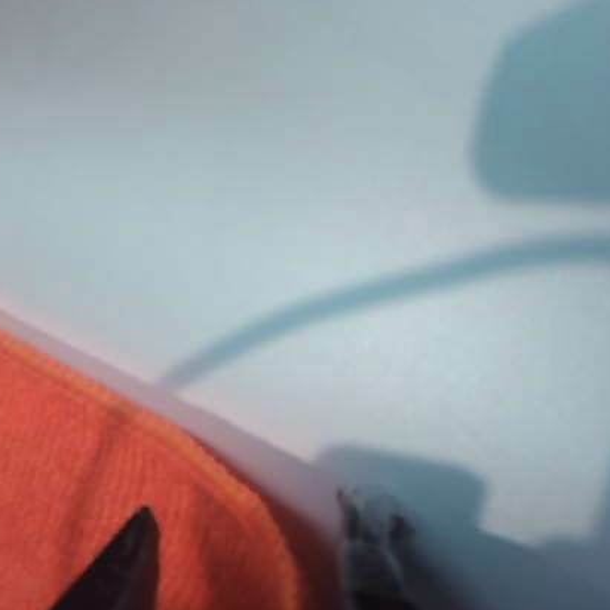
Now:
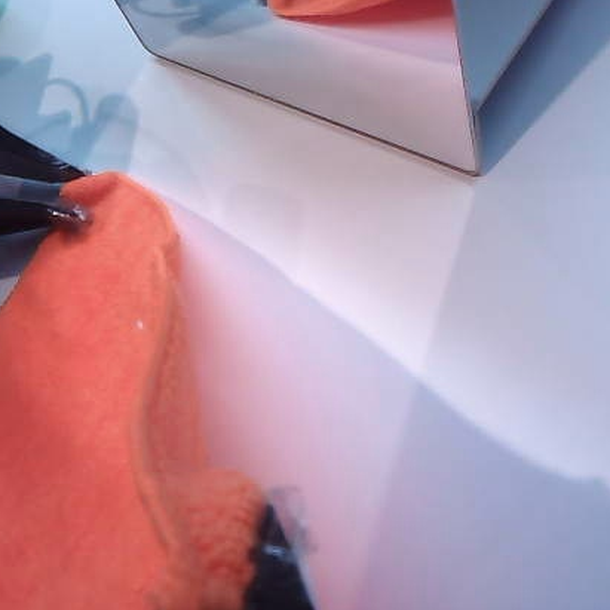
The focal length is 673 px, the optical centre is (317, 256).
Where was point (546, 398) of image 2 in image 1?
[174, 132]
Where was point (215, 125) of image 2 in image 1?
out of view
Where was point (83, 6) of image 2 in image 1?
out of view
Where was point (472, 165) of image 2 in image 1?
out of view
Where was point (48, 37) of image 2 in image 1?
out of view
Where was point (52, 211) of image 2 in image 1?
out of view
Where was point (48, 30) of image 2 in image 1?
out of view
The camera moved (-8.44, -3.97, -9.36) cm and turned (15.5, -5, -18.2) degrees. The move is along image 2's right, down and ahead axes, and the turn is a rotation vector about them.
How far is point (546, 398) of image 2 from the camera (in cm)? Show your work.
Match in image 1: (174, 132)
Lens distortion: small
With the camera's turn undone = (174, 132) rotated by (-15.5, 5, 18.2) degrees = (252, 285)
Disparity in x = 252 − 546 = -294 px
Pixels from centre = 252 − 317 = -65 px
Depth = (focal length × move right − pixels from centre × move ahead) ÷ disparity = (673 × (-8.44) − (-65) × (-9.36)) ÷ (-294) = (-5680.12 − 608.4) ÷ (-294) = -6288.52 ÷ (-294) = 21.4 cm
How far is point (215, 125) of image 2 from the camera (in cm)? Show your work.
Match in image 1: out of view, so can't triangulate
Depth ≈ 31.6 cm
